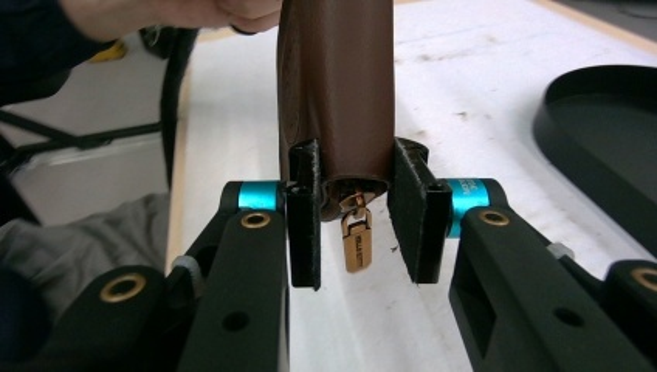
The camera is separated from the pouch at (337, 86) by 11 cm.
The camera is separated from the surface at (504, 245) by 7 cm.
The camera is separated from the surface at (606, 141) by 27 cm.
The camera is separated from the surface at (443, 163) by 27 cm.
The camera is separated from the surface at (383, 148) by 11 cm.
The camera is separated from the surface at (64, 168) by 132 cm.
